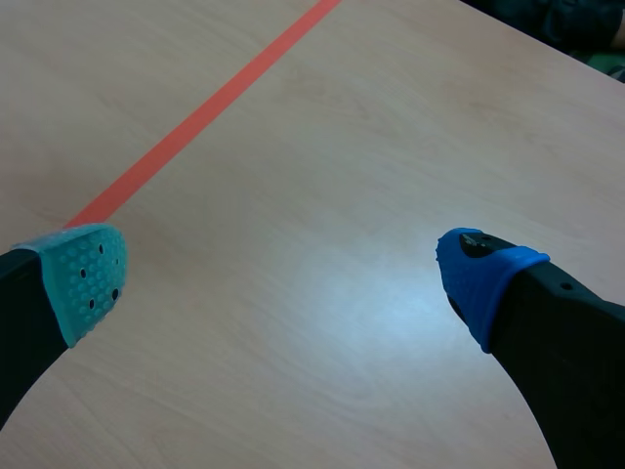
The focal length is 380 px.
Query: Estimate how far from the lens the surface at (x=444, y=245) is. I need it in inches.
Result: Approximately 4.2 in.
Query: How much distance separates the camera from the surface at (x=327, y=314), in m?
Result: Looks like 0.302 m.
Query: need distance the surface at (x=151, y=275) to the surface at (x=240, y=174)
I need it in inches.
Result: Approximately 4.6 in.
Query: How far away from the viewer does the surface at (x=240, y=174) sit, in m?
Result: Looks like 0.347 m.
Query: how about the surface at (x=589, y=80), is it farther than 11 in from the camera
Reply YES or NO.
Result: YES
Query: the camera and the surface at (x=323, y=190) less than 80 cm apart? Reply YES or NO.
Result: YES
